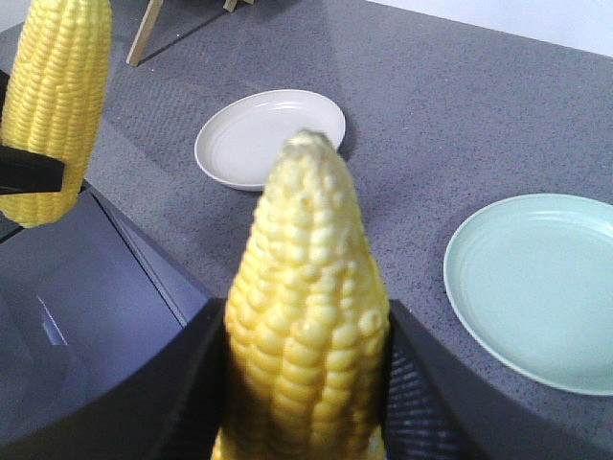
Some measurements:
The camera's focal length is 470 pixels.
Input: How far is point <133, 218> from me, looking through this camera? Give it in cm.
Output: around 60.5 centimeters
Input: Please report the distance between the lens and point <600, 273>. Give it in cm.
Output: around 42.3 centimeters
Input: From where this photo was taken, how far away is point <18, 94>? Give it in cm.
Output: around 25.1 centimeters
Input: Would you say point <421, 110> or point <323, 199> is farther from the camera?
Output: point <421, 110>
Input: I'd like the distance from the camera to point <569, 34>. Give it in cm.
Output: around 68.4 centimeters
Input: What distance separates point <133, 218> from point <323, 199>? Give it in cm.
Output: around 56.2 centimeters
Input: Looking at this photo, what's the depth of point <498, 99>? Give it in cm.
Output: around 62.8 centimeters
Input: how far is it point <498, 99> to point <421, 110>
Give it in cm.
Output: around 9.9 centimeters
